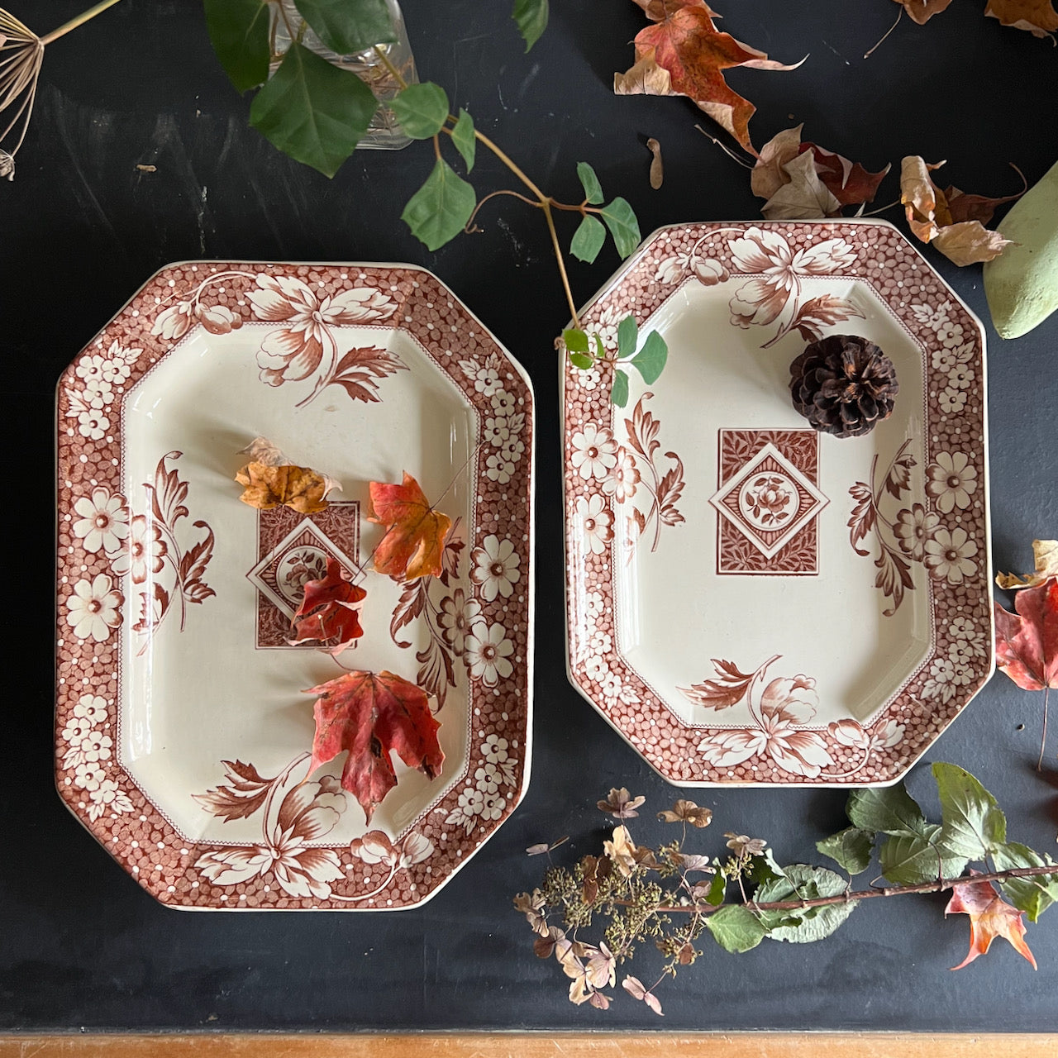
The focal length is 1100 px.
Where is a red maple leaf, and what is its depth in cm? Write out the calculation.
Location: (374, 732)
Edge pixels: (328, 680), (427, 778)
Apparent size = sqrt((427 - 328)**2 + (778 - 680)**2) = 139 px
True size ~ 8.0 cm
Distance = focal length * true size / apparent size = 1100 * 8.0 / 139 = 63.3 cm
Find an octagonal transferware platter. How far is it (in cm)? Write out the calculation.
Location: (241, 579)
Edge pixels: (268, 907), (305, 267)
Apparent size = sqrt((305 - 268)**2 + (907 - 267)**2) = 641 px
True size ~ 37.3 cm
Distance = focal length * true size / apparent size = 1100 * 37.3 / 641 = 64.0 cm
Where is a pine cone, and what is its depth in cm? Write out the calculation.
Location: (843, 385)
Edge pixels: (790, 369), (893, 400)
Apparent size = sqrt((893 - 790)**2 + (400 - 369)**2) = 108 px
True size ~ 6.1 cm
Distance = focal length * true size / apparent size = 1100 * 6.1 / 108 = 62.1 cm
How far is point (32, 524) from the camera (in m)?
0.668
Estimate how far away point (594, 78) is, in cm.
66.0
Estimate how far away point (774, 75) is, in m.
0.658
